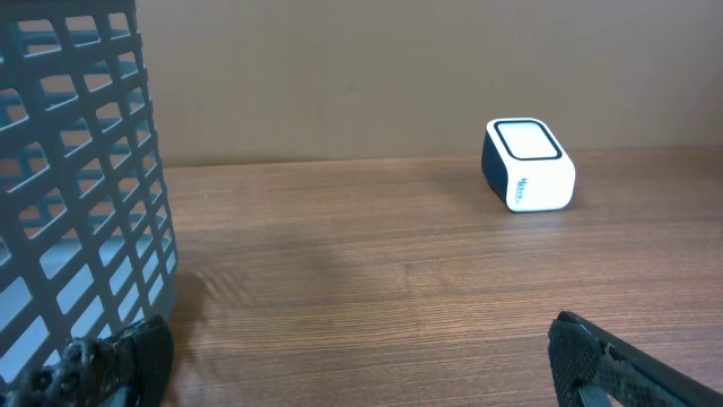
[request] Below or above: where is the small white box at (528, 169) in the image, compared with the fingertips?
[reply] above
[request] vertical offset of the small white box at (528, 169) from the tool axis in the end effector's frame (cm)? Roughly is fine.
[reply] 9 cm down
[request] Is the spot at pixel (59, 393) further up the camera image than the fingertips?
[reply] no
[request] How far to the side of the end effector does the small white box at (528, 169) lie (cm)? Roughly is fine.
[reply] 20 cm to the right
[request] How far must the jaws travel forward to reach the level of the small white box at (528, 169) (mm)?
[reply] 352 mm
